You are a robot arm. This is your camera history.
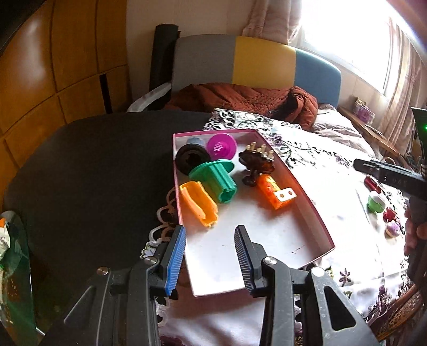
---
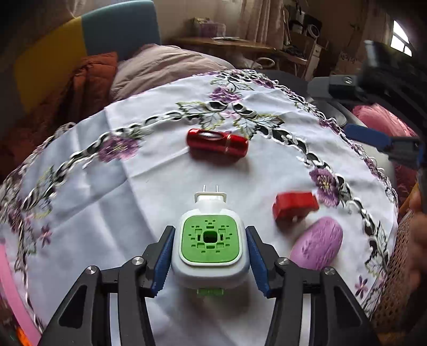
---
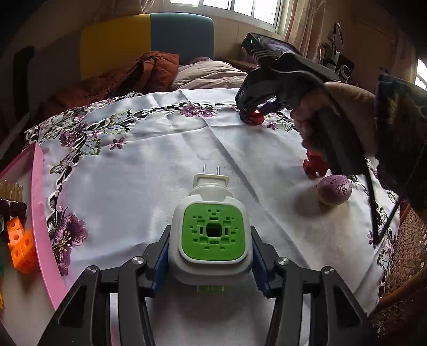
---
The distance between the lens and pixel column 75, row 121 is 9 inches.
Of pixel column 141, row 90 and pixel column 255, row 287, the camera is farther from pixel column 141, row 90.
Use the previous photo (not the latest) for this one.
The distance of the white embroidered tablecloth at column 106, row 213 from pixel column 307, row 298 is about 8 inches.
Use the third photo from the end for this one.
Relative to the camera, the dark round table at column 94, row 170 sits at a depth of 12 inches.
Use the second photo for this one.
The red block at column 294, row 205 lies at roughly 5 inches from the camera.
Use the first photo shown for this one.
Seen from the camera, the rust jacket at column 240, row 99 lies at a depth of 28 inches.
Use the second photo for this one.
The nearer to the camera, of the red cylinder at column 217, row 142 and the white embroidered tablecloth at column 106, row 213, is the white embroidered tablecloth.
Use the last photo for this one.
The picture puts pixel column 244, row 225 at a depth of 4 inches.
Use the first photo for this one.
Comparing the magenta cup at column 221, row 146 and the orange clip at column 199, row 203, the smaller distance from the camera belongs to the orange clip.
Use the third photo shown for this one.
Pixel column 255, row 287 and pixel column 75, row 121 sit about 16 inches from each other.
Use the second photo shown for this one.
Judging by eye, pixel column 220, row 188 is 7 inches from the camera.
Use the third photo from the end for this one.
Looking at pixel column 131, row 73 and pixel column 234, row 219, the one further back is pixel column 131, row 73.
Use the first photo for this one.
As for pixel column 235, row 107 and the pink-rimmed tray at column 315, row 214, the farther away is pixel column 235, row 107.
